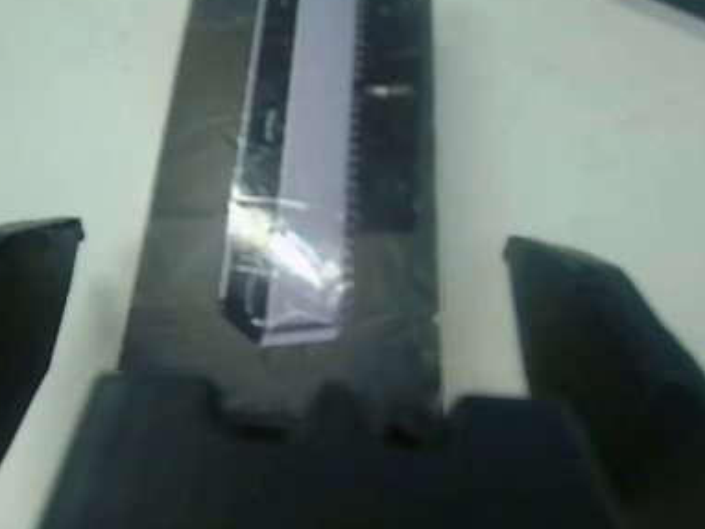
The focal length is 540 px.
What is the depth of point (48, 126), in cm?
15.1
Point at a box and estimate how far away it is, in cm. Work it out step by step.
Location: (285, 281)
Endpoints: (155, 184), (433, 177)
Apparent span = sqrt((433 - 155)^2 + (184 - 177)^2) = 278 px
Real span ≈ 5.4 cm
Distance = focal length * real span / apparent span = 540 * 5.4 / 278 = 10.5 cm
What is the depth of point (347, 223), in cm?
10.0
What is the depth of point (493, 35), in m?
0.146
